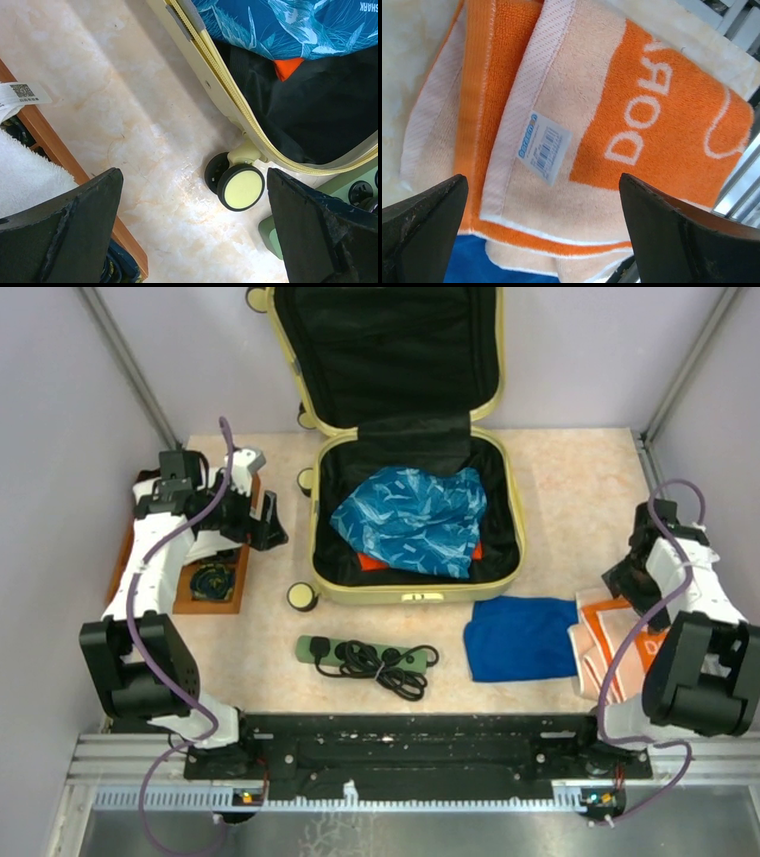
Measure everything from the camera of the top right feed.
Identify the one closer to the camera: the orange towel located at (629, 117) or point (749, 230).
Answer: point (749, 230)
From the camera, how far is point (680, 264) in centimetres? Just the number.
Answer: 8.5
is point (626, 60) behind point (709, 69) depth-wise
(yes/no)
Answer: no
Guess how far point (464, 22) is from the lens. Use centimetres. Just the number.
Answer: 15.4
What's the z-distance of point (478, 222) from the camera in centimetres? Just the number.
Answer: 18.5
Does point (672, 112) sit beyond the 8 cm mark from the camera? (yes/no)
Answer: yes
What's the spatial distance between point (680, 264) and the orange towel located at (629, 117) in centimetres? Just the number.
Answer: 10.6
